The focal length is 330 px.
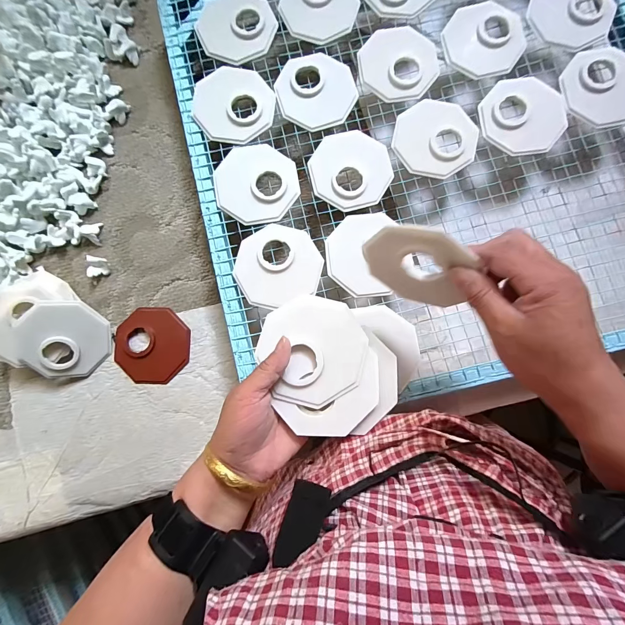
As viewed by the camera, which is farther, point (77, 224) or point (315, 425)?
point (77, 224)

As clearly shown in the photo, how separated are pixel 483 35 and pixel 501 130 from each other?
0.130 m

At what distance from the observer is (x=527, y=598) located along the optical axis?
14.0cm

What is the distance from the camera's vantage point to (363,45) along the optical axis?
0.425m

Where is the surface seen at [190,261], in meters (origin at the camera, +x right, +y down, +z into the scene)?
(-0.171, -0.072, 0.455)

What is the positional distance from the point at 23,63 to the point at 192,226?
316mm

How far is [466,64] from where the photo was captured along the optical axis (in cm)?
41.7

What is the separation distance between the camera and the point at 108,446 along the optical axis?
0.435m

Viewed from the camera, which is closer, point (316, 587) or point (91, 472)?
point (316, 587)

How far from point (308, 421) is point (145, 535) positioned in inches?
6.05

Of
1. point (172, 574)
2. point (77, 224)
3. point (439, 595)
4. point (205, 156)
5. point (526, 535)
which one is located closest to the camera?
point (439, 595)

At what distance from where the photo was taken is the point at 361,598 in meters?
0.150

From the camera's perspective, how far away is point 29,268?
1.498 feet

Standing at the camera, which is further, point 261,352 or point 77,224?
point 77,224

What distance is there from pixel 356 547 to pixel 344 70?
1.655 feet

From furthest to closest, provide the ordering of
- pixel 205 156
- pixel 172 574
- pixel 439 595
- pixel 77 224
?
1. pixel 77 224
2. pixel 205 156
3. pixel 172 574
4. pixel 439 595

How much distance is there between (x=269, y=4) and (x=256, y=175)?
0.783 ft

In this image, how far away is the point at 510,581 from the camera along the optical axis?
0.150 metres

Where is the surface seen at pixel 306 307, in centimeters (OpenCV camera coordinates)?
(-0.6, -0.5, 31.7)

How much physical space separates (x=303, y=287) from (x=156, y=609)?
0.306 meters

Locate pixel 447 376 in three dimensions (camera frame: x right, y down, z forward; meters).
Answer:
(0.153, 0.073, 0.371)

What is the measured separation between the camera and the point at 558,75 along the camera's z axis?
415mm

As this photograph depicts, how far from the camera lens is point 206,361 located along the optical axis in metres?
0.439
